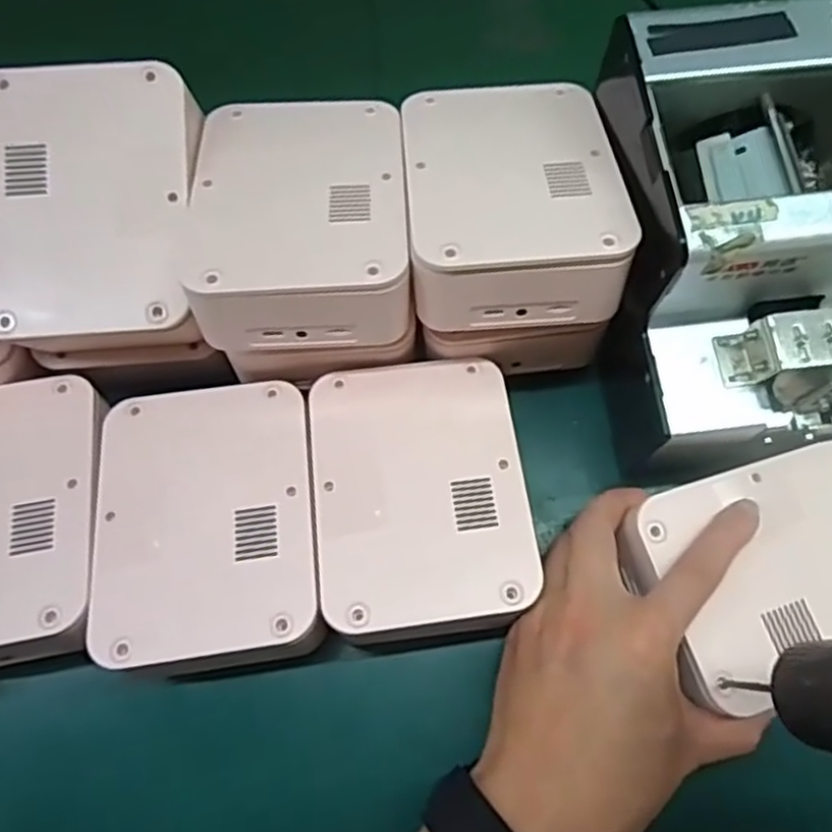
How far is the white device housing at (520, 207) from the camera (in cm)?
34.9
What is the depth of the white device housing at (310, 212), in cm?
34.9
